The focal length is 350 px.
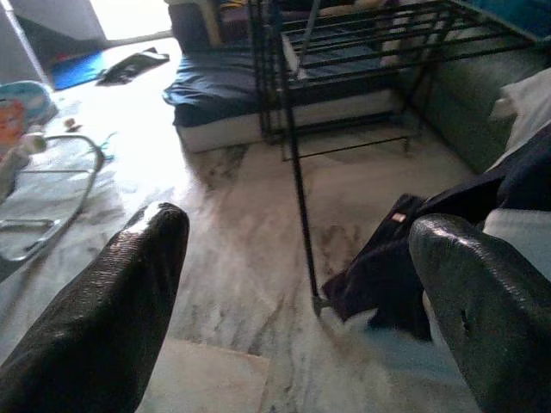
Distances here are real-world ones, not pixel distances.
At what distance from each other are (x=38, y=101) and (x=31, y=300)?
67.2 cm

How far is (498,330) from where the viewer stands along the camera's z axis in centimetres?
6.4

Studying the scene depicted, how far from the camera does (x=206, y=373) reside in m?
0.791

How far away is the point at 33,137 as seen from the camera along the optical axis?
105.8 centimetres

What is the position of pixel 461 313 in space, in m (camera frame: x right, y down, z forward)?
(0.039, 0.024, 0.076)

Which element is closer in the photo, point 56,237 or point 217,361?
point 217,361

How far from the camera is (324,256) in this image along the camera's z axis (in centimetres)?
99.1

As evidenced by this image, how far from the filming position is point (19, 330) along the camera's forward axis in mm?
899

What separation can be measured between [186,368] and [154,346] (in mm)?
827

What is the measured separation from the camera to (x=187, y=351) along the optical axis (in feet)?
2.720

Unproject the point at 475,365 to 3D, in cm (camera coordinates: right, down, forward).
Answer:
(3.9, 3.2, 7.1)

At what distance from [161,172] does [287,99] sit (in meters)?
0.810

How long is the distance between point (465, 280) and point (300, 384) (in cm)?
78.1

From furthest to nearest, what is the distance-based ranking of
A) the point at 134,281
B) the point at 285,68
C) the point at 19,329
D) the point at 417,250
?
the point at 19,329, the point at 285,68, the point at 417,250, the point at 134,281

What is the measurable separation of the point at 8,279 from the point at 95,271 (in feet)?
4.070

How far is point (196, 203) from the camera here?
3.887 feet

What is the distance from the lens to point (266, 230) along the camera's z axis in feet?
3.514

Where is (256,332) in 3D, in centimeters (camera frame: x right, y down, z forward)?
(-5.7, 30.9, 85.1)

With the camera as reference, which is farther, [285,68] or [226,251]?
[226,251]

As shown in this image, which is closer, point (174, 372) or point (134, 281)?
point (134, 281)

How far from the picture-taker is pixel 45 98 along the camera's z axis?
1.192 m

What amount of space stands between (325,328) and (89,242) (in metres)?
0.777

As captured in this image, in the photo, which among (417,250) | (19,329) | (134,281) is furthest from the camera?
(19,329)
